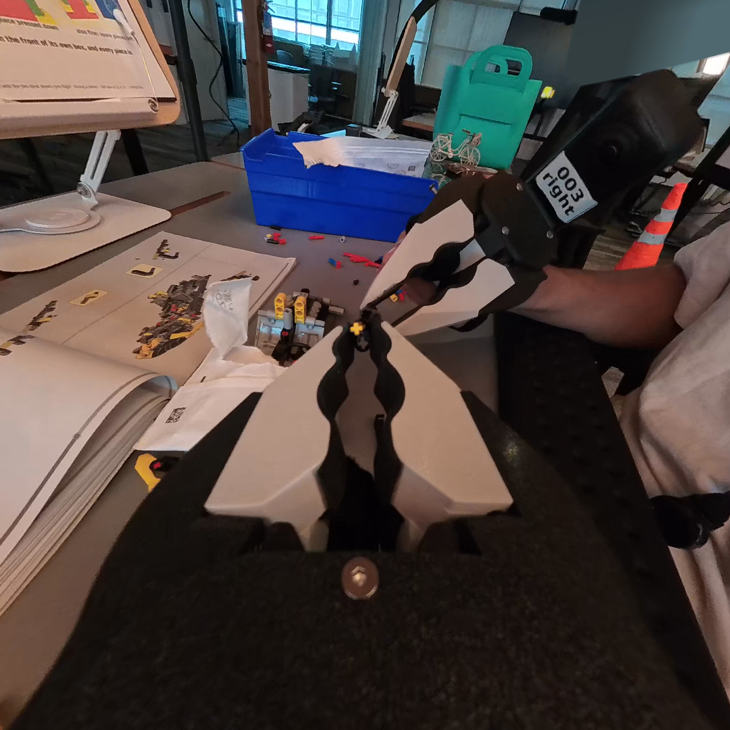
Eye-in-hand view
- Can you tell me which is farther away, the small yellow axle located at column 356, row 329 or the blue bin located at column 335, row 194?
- the blue bin
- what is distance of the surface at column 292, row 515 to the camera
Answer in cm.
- 6.5 cm
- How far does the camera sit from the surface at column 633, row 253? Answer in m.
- 1.710 m
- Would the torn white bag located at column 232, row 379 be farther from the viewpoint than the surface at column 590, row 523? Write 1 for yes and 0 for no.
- 1
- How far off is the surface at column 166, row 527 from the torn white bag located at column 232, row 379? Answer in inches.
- 5.8 in
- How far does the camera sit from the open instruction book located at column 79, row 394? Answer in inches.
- 7.2 in
